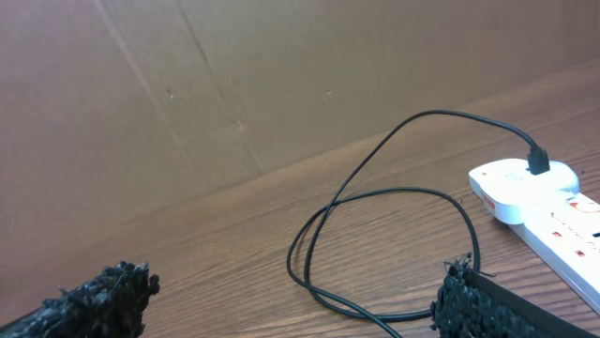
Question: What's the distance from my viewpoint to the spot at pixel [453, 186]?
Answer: approximately 386 millimeters

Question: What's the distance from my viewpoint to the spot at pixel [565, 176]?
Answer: approximately 255 millimeters

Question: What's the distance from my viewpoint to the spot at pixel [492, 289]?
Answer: approximately 74 millimeters

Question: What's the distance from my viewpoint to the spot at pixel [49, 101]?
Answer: approximately 616 millimeters

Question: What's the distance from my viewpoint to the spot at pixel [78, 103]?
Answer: approximately 615 millimeters

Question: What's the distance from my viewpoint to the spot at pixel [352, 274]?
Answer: approximately 328 millimeters

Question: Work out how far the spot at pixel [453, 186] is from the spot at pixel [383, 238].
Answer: approximately 118 millimeters

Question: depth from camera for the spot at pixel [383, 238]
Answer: approximately 356 millimeters

